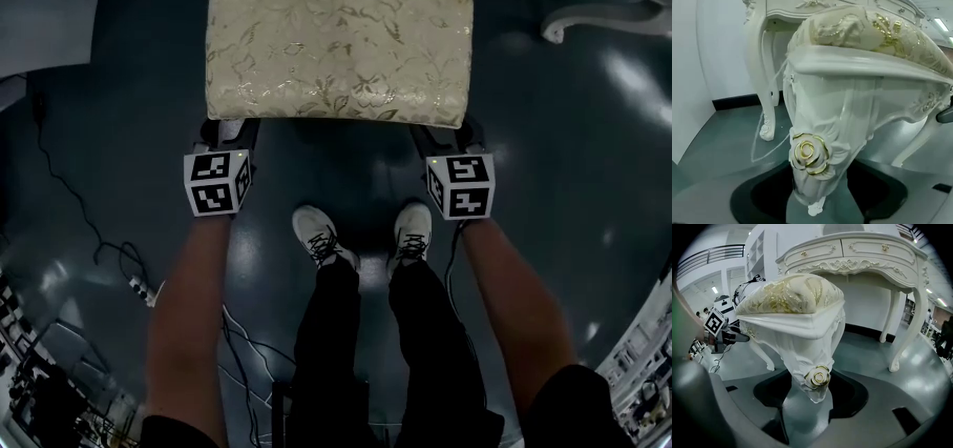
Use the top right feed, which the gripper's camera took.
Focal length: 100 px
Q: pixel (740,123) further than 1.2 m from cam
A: no
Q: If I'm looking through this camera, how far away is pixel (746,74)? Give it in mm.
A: Maybe 689 mm.
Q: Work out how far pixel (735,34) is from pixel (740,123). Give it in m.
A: 0.617 m or so.
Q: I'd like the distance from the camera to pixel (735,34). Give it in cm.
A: 52.0 cm, roughly.
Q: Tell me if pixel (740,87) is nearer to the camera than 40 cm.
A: no
